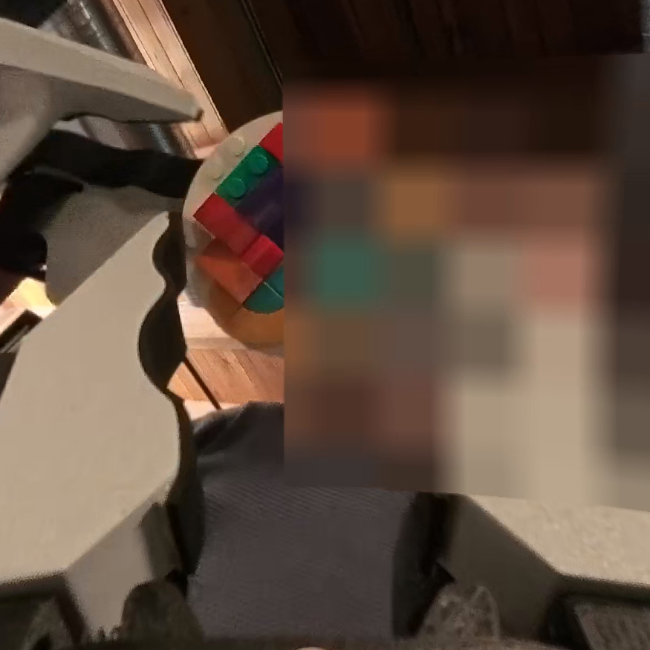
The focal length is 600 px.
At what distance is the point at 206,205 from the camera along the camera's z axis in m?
0.141

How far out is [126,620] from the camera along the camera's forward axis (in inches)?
2.67

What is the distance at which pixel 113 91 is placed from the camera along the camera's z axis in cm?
13.9

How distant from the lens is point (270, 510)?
1.015 feet

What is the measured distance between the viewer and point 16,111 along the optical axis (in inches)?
5.88

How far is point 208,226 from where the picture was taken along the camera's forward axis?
5.51 inches

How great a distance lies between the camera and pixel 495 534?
7.0 centimetres

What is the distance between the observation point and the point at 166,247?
0.118m
